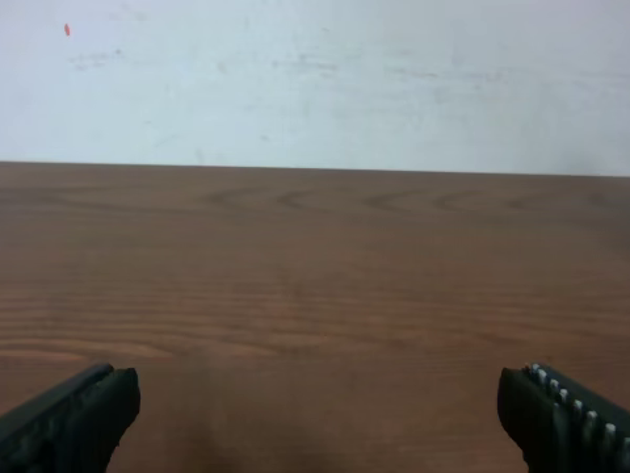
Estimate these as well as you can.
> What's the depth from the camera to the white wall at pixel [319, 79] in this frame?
558mm from the camera.
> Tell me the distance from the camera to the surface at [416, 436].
269mm.
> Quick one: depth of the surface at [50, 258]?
The camera is 399mm from the surface at [50, 258].
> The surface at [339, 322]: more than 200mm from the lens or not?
Yes
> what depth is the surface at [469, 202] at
562mm.
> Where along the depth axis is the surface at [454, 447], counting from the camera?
The camera is 264mm from the surface at [454, 447].
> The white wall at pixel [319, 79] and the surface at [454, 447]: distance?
Around 455mm.
